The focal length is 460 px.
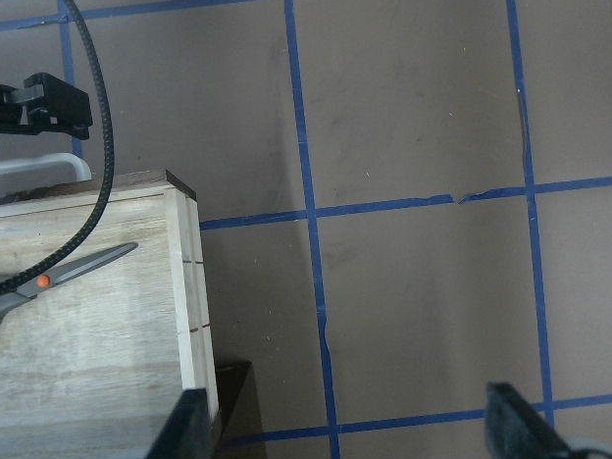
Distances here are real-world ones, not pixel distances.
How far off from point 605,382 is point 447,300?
198mm

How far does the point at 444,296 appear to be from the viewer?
1.623 feet

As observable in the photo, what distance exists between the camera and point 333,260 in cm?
49.4

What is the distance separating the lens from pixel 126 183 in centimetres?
32.7

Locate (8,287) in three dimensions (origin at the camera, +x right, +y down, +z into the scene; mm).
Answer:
(-183, 36, 279)

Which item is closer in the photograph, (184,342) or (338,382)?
(184,342)

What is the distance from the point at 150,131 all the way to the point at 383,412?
39.7cm

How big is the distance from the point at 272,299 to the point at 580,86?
403 millimetres

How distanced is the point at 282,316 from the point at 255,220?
10.9cm

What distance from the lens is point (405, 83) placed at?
1.596ft

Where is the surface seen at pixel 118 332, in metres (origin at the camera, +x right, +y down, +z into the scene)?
(-0.157, 0.087, 0.382)

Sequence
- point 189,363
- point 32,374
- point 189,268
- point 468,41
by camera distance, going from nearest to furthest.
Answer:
point 189,363, point 189,268, point 32,374, point 468,41

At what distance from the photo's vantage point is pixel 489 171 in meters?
0.489

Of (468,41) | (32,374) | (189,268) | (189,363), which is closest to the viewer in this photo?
(189,363)

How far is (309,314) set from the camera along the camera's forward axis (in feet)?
1.630

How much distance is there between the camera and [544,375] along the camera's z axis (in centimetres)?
49.7

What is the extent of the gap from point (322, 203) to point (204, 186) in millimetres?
128

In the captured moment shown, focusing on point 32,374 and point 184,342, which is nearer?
point 184,342

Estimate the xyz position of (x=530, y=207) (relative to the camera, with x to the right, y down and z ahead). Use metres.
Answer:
(0.242, -0.024, 0.490)

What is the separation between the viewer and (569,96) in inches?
19.09

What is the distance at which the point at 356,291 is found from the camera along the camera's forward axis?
0.495 m

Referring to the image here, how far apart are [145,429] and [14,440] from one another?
110mm
